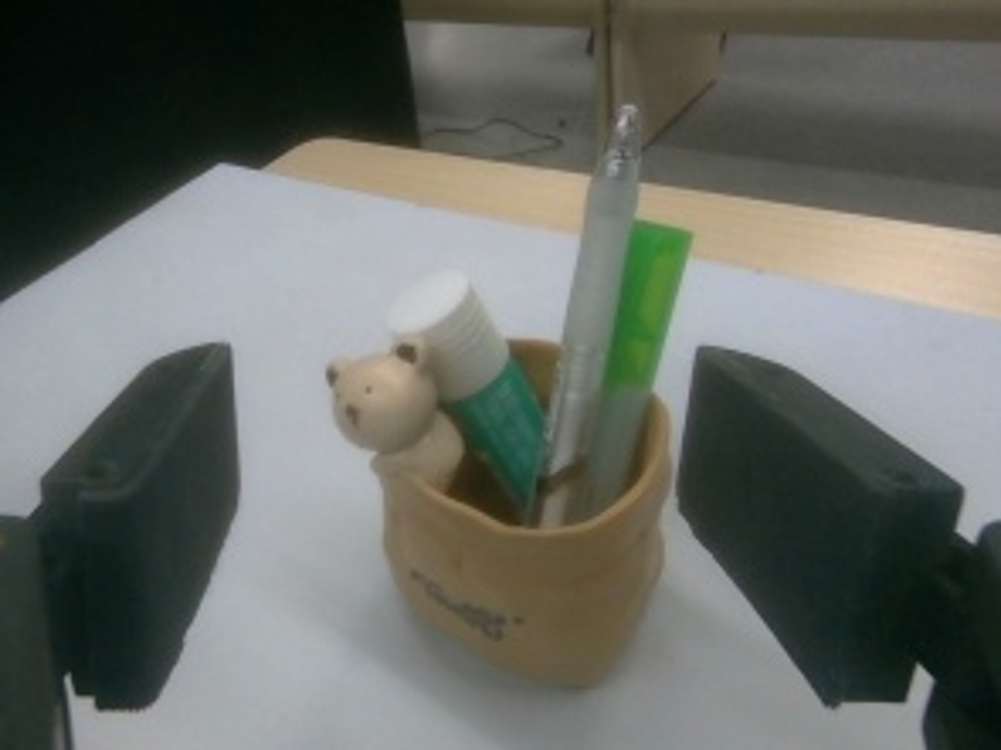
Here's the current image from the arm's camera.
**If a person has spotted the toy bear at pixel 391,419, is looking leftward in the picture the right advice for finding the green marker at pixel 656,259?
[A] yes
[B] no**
B

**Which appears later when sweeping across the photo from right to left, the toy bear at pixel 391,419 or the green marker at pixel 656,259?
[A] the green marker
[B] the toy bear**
B

